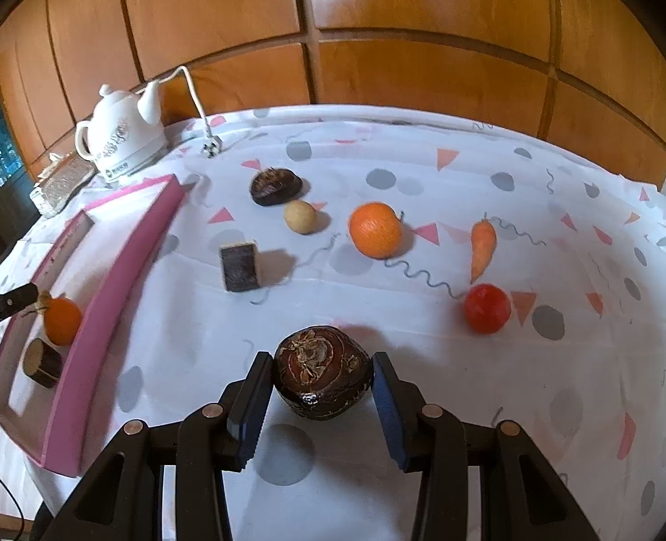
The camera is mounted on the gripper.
> how far away is pixel <527, 162> from the camera in this shot
[millimeters]
284
> am i right that pixel <495, 276> is further from camera than pixel <141, 144>
Yes or no?
no
> Looking at this photo, what's the depth of pixel <354, 517>, in millimeters?
83
> More than 400 mm between the camera and pixel <314, 147>? Yes or no?
no
> Give me the depth of pixel <437, 401>. [millimeters]
121
> Estimate depth: pixel <316, 293>. [millimeters]
173
> Judging from the image, how far is pixel <354, 517> from pixel <495, 276>, in millimeters?
177
